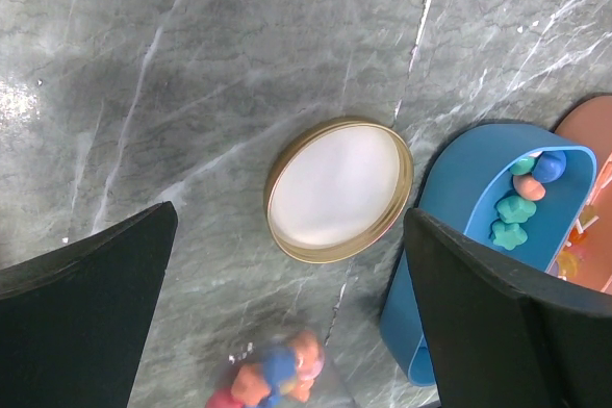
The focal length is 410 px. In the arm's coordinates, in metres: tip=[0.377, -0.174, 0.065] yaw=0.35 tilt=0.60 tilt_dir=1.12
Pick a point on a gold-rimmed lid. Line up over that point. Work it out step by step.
Gold-rimmed lid: pixel (338, 184)
Spot straight below the gripper: (243, 157)
Gap right in the picture ≈ 0.051 m
Gap up in the picture ≈ -0.026 m
Picture right, in the arm's axes = (cos(yaw), sin(yaw)) = (cos(0.35), sin(0.35)) = (0.939, 0.343)
Picture up, in the arm's axes = (-sin(yaw), cos(yaw)) = (-0.343, 0.939)
Move = gap right × picture right + gap up × picture up = 0.051 × (0.939, 0.343) + (-0.026) × (-0.343, 0.939) = (0.057, -0.007) m
Target = tip + move = (0.377, -0.174) + (0.057, -0.007) = (0.434, -0.181) m
Length of the move = √(0.057² + (-0.007)²) = 0.057 m
Lined up to begin with (within 0.02 m)? 0.057 ≥ 0.02, so no
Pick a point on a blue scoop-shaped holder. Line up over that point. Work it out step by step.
Blue scoop-shaped holder: pixel (469, 176)
Spot straight below the gripper: (243, 157)
Gap right in the picture ≈ 0.113 m
Gap up in the picture ≈ -0.020 m
Picture right, in the arm's axes = (cos(yaw), sin(yaw)) = (cos(0.35), sin(0.35)) = (0.939, 0.343)
Picture up, in the arm's axes = (-sin(yaw), cos(yaw)) = (-0.343, 0.939)
Move = gap right × picture right + gap up × picture up = 0.113 × (0.939, 0.343) + (-0.020) × (-0.343, 0.939) = (0.113, 0.020) m
Target = tip + move = (0.377, -0.174) + (0.113, 0.020) = (0.490, -0.154) m
Length of the move = √(0.113² + 0.020²) = 0.115 m
Lined up to begin with (within 0.02 m)? 0.115 ≥ 0.02, so no
